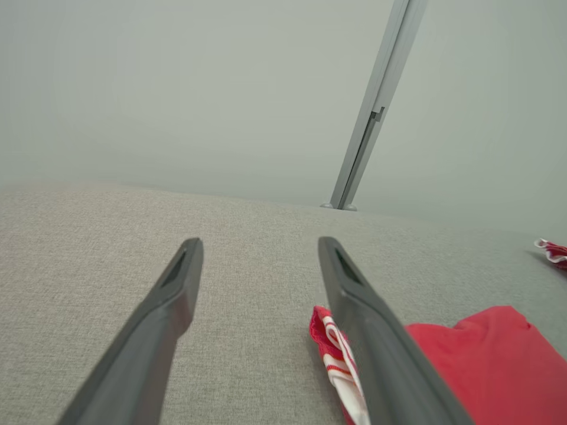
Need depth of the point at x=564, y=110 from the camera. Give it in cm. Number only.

75.3

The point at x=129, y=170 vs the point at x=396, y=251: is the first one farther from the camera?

yes

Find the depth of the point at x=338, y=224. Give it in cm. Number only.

43.2

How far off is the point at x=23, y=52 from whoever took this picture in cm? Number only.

53.0

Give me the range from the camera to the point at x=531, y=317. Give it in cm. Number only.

32.4

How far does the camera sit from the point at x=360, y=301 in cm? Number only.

7.7

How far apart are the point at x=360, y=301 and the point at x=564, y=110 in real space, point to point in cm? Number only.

101.8

